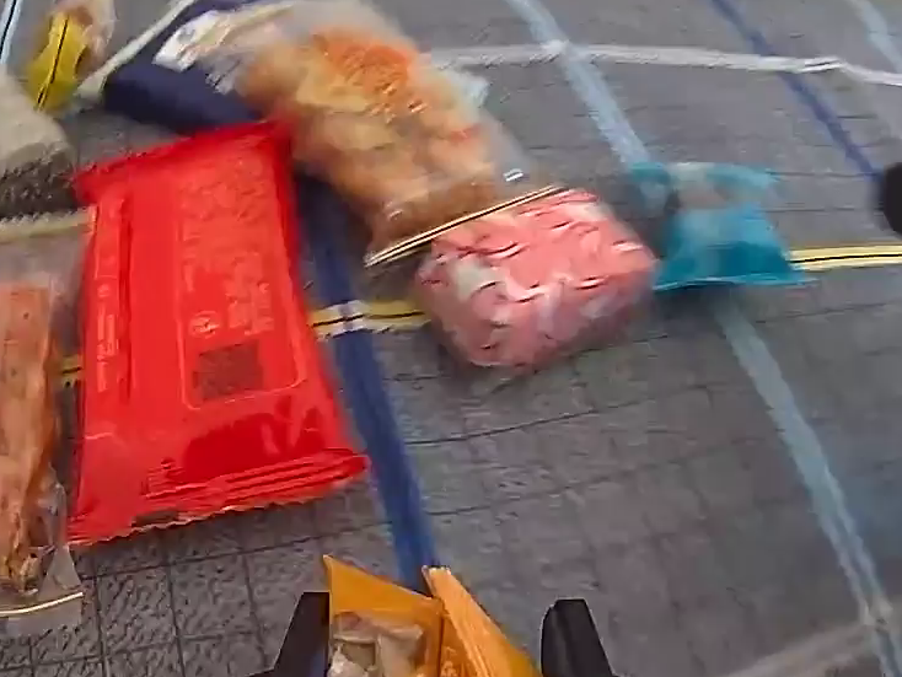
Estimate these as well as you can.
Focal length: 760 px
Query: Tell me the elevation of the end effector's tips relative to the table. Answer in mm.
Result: 17 mm
